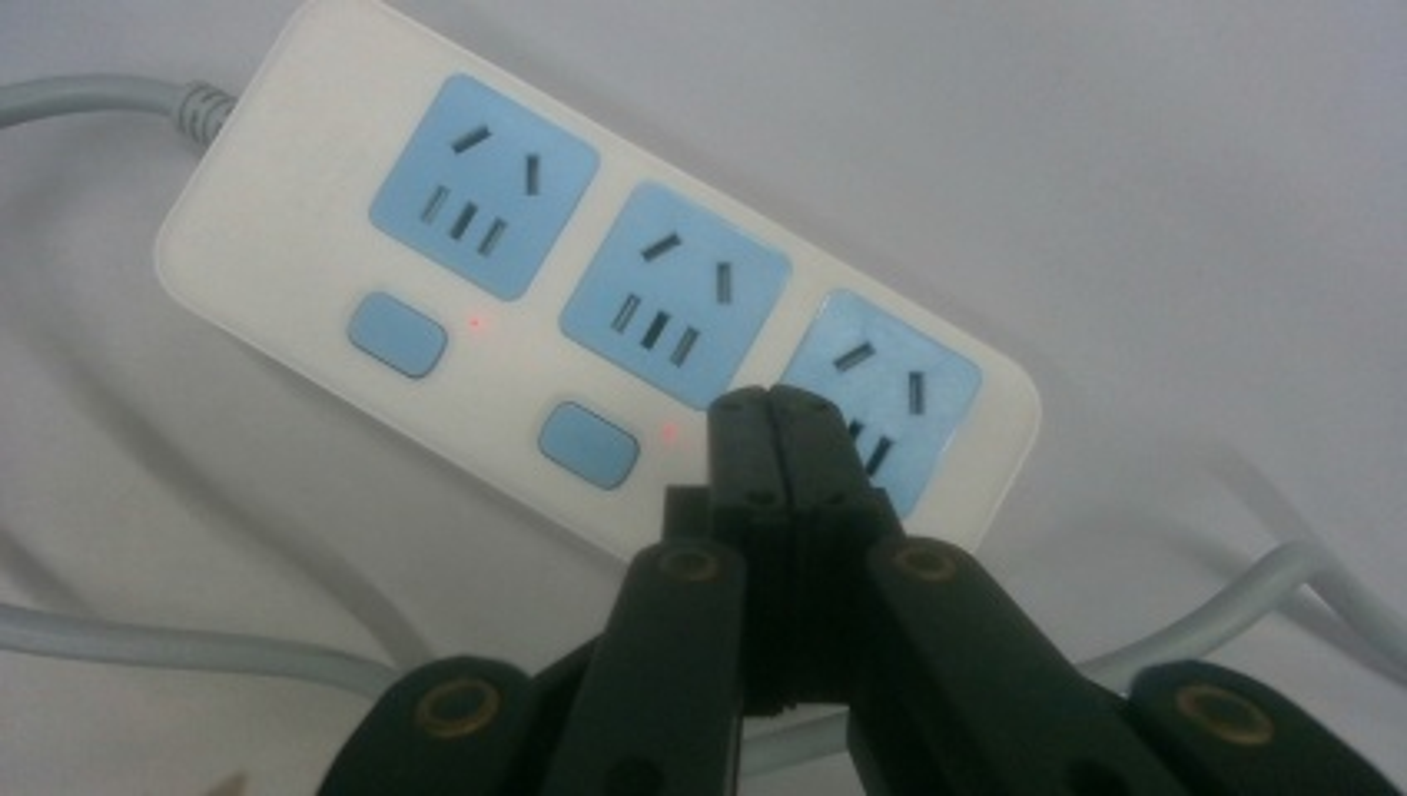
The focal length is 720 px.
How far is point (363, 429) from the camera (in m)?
0.163
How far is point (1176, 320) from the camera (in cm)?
17.0
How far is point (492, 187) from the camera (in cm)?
13.7
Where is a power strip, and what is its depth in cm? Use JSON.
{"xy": [426, 237], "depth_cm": 13.6}
